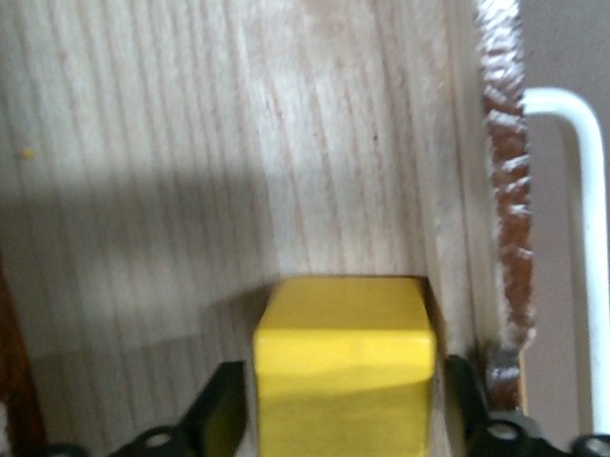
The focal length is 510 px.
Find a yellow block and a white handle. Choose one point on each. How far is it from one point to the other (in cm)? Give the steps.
Yellow block: at (345, 379), depth ≈ 13.9 cm
White handle: at (588, 262), depth ≈ 16.3 cm
Difference across the image ≈ 8.1 cm
Depth difference = 16.3 - 13.9 = 2.4 cm
Straight-line distance = sqrt(difference across the image^2 + depth difference^2) = sqrt(8.1^2 + 2.4^2) = 8.4 cm
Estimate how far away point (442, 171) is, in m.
0.145
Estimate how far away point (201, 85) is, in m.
0.176
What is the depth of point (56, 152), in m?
0.181
